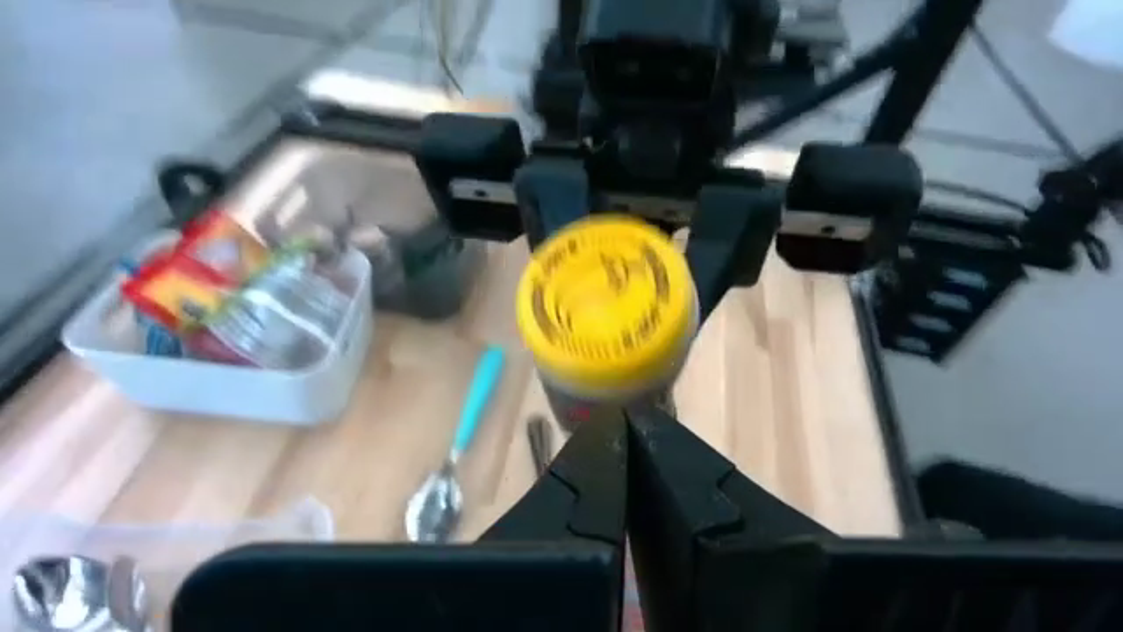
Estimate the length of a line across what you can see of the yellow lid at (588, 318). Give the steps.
Physical size ~ 4.8 cm
Endpoints: (523, 343), (692, 279)
Size in pixels = sqrt((692 - 523)**2 + (343 - 279)**2) = 181 px
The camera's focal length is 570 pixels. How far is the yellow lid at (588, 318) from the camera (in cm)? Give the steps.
Depth = focal length * physical size / size in pixels = 570 * 4.8 / 181 = 15.1 cm
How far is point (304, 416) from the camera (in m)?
0.455
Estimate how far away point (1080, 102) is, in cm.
309.4
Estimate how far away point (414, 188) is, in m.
0.692
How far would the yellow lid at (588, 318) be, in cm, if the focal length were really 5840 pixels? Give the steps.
Depth = focal length * physical size / size in pixels = 5840 * 4.8 / 181 = 154.9 cm
